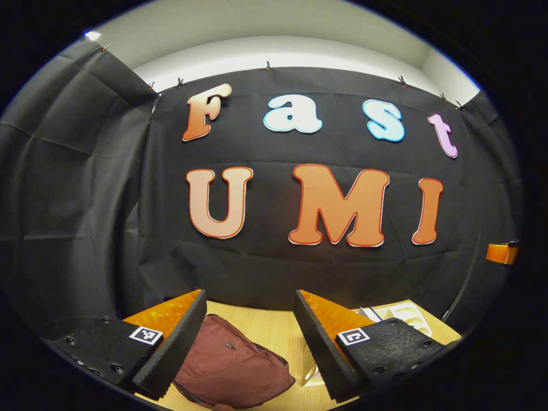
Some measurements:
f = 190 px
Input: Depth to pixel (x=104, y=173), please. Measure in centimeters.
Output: Around 50.4cm.
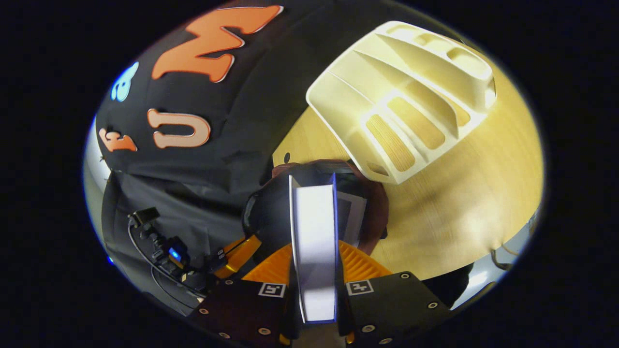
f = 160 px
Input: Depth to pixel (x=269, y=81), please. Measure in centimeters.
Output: Around 43.0cm.
